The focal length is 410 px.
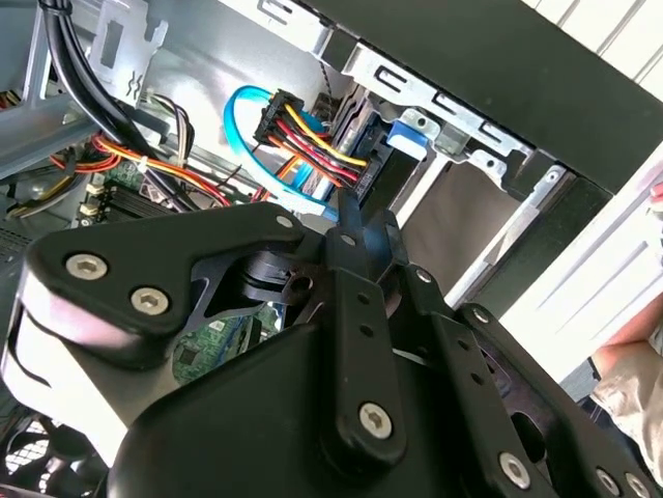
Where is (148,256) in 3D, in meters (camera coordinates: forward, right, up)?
(0.078, -0.035, -0.002)

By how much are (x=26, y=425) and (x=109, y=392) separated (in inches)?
14.90

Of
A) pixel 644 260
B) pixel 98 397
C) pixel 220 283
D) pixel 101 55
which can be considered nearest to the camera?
pixel 98 397

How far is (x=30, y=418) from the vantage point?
346 millimetres

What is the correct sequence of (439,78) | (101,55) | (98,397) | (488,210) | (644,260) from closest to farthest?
(98,397) < (439,78) < (488,210) < (101,55) < (644,260)

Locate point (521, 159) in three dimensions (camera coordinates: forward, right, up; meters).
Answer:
(0.167, 0.079, 0.036)

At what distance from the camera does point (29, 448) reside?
0.33 m

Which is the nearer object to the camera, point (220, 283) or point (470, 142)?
point (220, 283)

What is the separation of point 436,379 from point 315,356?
0.090ft

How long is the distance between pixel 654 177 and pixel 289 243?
14.79 inches

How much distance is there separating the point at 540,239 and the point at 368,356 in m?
0.13

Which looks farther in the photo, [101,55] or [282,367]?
[101,55]

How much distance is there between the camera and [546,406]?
3.63 inches

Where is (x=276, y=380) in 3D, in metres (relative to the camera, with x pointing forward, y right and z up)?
(0.071, -0.009, -0.023)

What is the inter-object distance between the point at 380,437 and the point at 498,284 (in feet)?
0.47

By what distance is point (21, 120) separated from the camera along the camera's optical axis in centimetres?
21.0

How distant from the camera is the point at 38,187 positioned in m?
0.33

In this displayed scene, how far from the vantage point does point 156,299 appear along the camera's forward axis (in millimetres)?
70

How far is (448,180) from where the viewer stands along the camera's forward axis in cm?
31.2

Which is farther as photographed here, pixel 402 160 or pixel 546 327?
pixel 546 327

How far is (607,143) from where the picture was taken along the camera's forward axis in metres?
0.16

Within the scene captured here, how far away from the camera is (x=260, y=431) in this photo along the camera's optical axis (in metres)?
0.06
